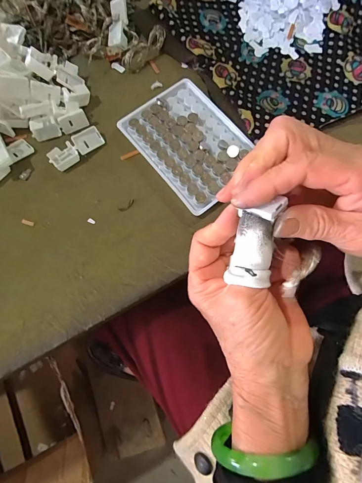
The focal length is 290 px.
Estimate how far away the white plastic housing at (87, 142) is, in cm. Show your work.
Opposite edges: (75, 147), (100, 133)
True size ≈ 2.9 cm
Apparent size = sqrt((100 - 75)^2 + (147 - 133)^2) = 29 px
Depth = focal length * true size / apparent size = 290 * 2.9 / 29 = 29.0 cm
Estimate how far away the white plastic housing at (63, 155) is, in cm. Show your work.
Opposite edges: (50, 163), (74, 146)
True size ≈ 2.9 cm
Apparent size = sqrt((74 - 50)^2 + (163 - 146)^2) = 29 px
Depth = focal length * true size / apparent size = 290 * 2.9 / 29 = 29.0 cm
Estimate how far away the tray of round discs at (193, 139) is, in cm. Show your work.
Opposite edges: (134, 109), (216, 203)
True size ≈ 12.4 cm
Apparent size = sqrt((216 - 134)^2 + (203 - 109)^2) = 125 px
Depth = focal length * true size / apparent size = 290 * 12.4 / 125 = 28.8 cm
